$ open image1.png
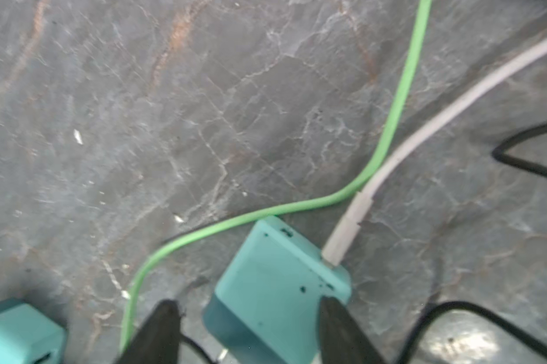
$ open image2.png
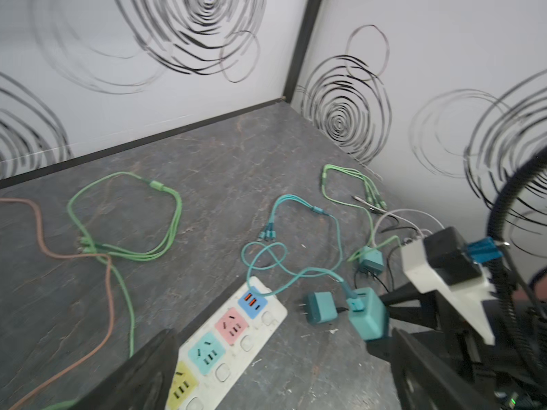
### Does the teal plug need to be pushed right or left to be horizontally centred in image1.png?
Right.

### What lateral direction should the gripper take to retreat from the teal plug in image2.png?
Left.

